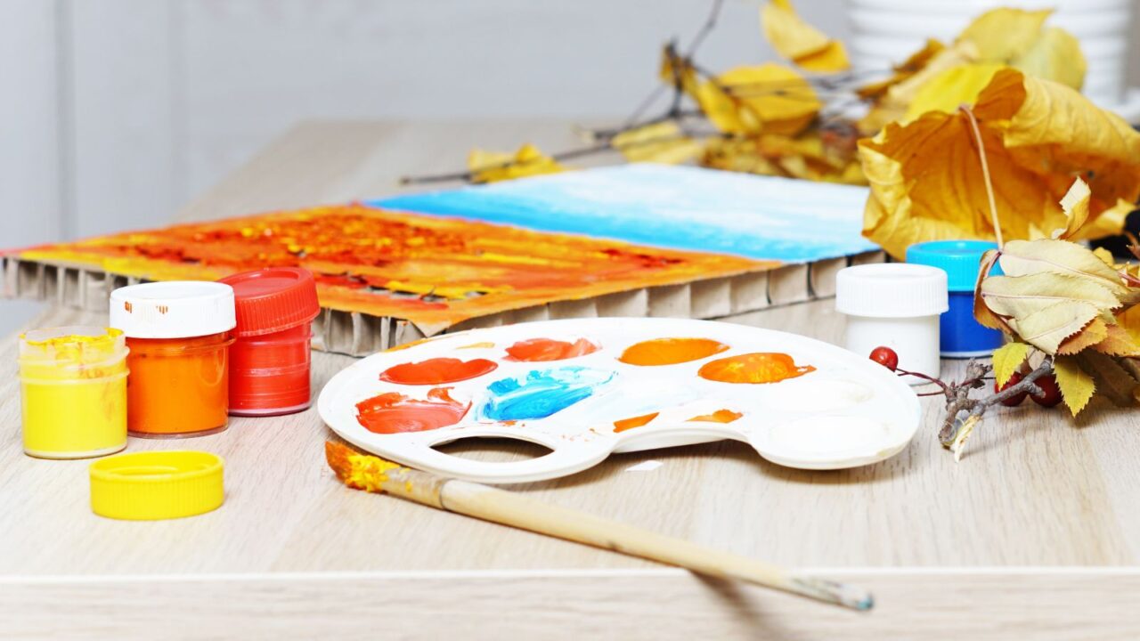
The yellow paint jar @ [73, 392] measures 0.034m across.
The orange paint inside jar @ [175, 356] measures 0.034m across.
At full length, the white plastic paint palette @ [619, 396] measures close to 0.200m.
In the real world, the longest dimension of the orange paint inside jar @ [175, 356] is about 0.052m.
